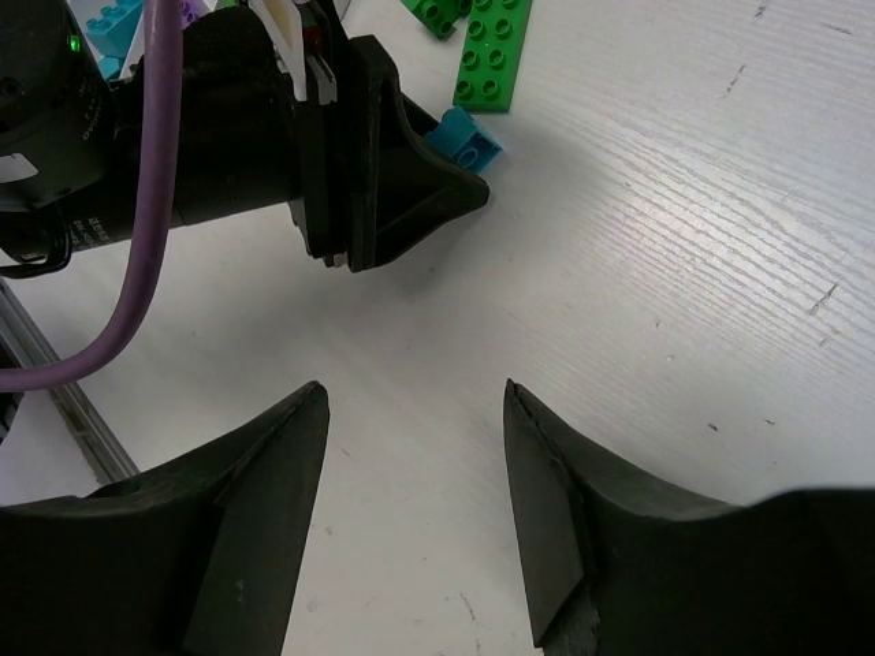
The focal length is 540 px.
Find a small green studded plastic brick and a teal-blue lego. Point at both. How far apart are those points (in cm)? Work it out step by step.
Small green studded plastic brick: pixel (490, 37), depth ≈ 28.6 cm
Teal-blue lego: pixel (460, 137), depth ≈ 27.4 cm
Gap across the image ≈ 6.1 cm
Depth gap = 28.6 - 27.4 = 1.2 cm
Distance = √(gap across the image² + depth gap²) = √(6.1² + 1.2²) = 6.2 cm
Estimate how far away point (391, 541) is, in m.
0.320
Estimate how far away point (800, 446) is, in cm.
22.1
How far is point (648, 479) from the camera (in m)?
0.085
